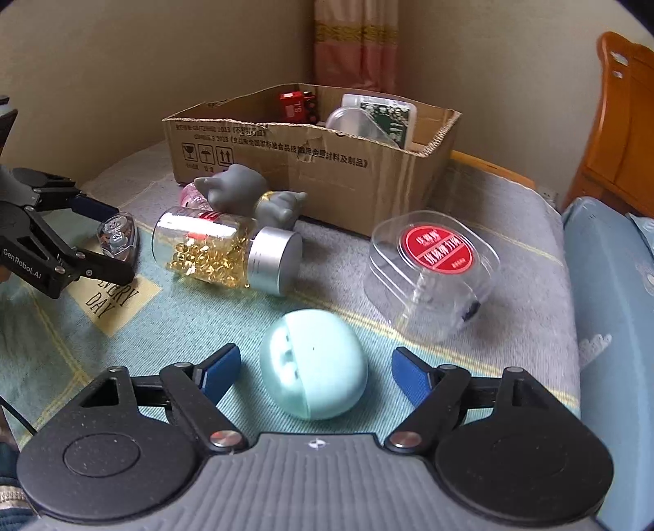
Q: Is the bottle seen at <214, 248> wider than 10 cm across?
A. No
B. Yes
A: A
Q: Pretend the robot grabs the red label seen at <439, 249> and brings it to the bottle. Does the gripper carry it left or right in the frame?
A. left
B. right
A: A
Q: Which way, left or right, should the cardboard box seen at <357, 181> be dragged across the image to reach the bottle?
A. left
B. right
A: A
